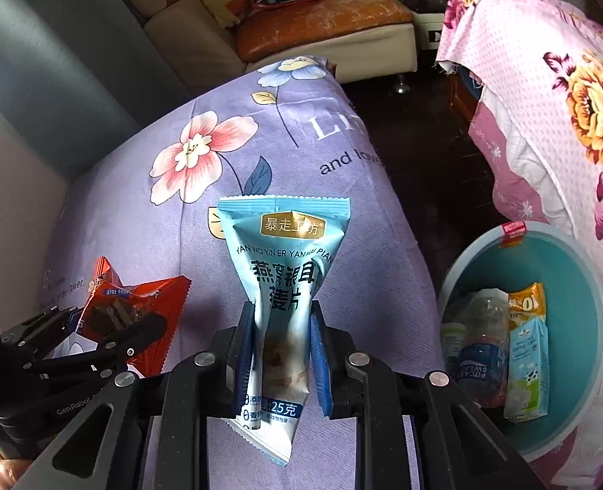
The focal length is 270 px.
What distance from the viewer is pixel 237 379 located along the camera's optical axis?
7.1 cm

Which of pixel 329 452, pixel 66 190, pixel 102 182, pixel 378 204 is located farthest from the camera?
pixel 66 190

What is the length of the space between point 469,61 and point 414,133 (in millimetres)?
514

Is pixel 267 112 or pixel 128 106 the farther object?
pixel 128 106

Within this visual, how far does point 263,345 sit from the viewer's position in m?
0.10

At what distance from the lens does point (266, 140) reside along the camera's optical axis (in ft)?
0.90

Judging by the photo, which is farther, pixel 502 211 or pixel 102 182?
pixel 502 211

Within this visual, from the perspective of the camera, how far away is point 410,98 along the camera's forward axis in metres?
0.94

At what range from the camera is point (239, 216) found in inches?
4.79

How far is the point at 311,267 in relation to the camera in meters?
0.12

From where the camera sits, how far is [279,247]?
118 mm

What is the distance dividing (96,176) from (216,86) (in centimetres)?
59.1

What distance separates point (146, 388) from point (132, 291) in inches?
4.93

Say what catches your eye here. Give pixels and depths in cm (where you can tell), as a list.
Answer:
- orange cushion [320,22]: 64.9 cm
- milk carton [527,363]
- light blue snack packet [282,289]: 11.4 cm
- teal bin [579,294]
- Pocari Sweat bottle [480,354]: 23.0 cm
- pink floral cloth [579,108]

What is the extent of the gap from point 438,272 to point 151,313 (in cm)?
68.5

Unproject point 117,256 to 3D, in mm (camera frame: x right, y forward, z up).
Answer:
(-229, 274, -15)

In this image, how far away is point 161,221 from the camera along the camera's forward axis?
0.888 ft

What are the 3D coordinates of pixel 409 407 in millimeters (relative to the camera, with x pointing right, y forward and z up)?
(34, 65, -49)
